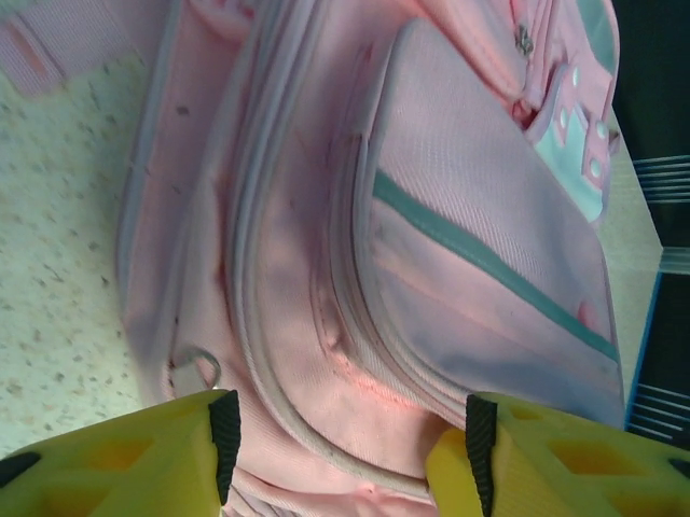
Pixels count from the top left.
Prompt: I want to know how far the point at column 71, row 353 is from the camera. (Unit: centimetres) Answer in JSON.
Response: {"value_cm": 16.9}

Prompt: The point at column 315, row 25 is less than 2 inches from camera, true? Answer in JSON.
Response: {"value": false}

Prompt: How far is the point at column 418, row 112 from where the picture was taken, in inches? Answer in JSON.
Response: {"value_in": 5.7}

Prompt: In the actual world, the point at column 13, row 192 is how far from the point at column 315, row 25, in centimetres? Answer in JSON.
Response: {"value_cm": 12.5}

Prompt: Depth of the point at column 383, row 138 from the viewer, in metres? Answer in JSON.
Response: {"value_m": 0.130}

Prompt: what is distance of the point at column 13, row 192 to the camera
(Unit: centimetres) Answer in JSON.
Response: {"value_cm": 15.3}

